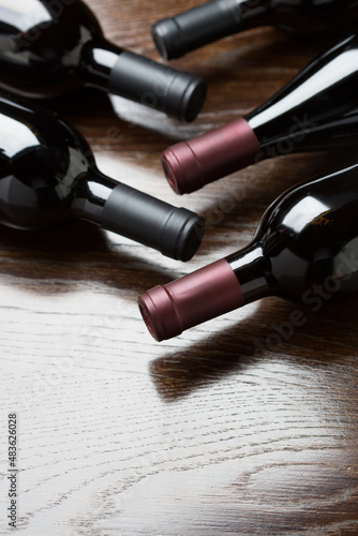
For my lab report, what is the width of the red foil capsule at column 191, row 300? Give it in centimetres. 2.6 centimetres
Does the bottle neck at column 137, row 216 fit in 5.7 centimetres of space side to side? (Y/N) Y
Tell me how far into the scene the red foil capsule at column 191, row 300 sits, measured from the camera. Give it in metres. 0.585 metres
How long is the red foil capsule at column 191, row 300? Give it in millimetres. 53 millimetres
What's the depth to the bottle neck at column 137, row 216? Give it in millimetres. 619 millimetres
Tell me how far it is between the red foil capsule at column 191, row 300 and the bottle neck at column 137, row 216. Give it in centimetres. 6.4 centimetres
